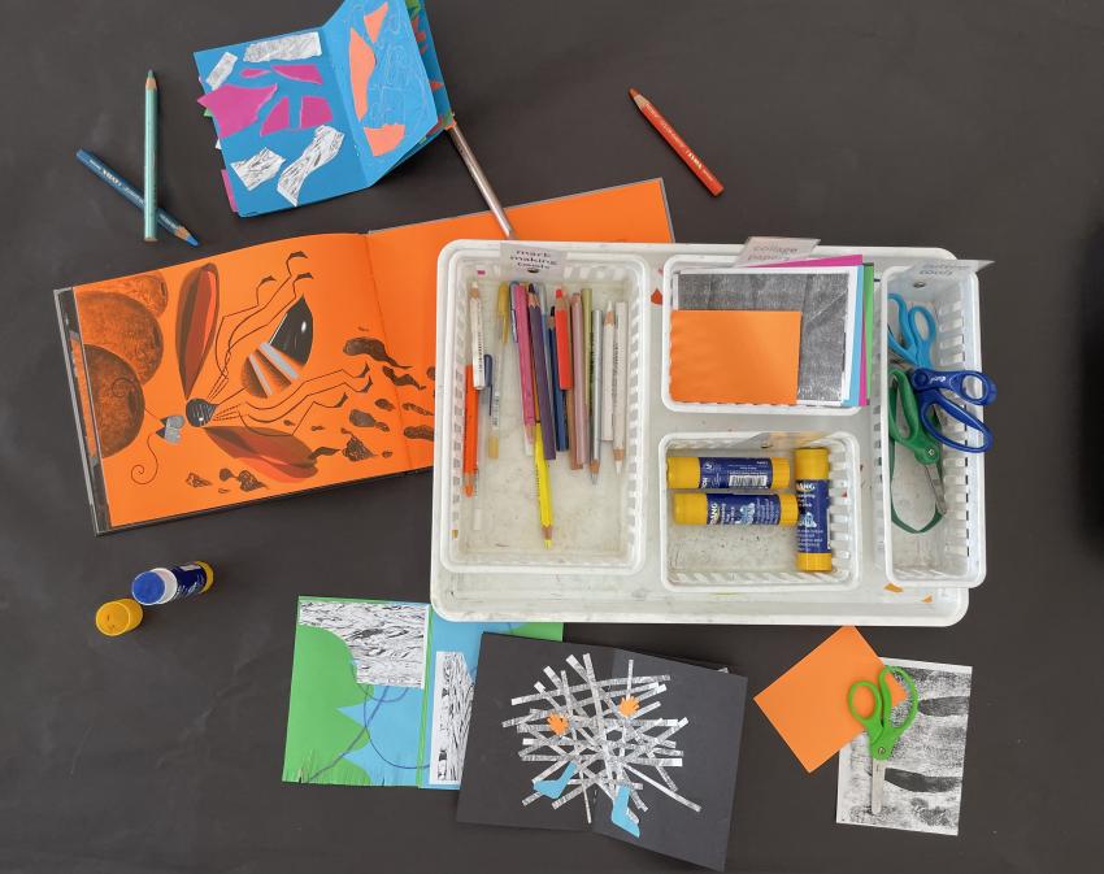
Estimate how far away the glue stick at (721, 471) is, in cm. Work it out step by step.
Opposite edges: (665, 472), (791, 472)
Actual size across the view ≈ 14.4 cm
Size in the image = 791 − 665 = 126 px
Focal length ≈ 620 px
Distance from the camera = focal length × actual size ÷ size in the image = 620 × 14.4 ÷ 126 = 70.9 cm
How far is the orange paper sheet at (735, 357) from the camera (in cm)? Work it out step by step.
Opposite edges: (669, 357), (800, 357)
Actual size across the view ≈ 14.4 cm
Size in the image = 800 − 669 = 131 px
Distance from the camera = focal length × actual size ÷ size in the image = 620 × 14.4 ÷ 131 = 68.2 cm
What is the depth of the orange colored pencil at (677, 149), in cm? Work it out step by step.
Opposite edges: (629, 89), (721, 195)
Actual size across the view ≈ 18.0 cm
Size in the image = √((721 − 629)² + (195 − 89)²) = 140 px
Distance from the camera = focal length × actual size ÷ size in the image = 620 × 18.0 ÷ 140 = 79.7 cm
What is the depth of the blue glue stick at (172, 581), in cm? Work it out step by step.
Opposite edges: (130, 594), (214, 572)
Actual size across the view ≈ 9.9 cm
Size in the image = √((214 − 130)² + (594 − 572)²) = 87 px
Distance from the camera = focal length × actual size ÷ size in the image = 620 × 9.9 ÷ 87 = 70.6 cm
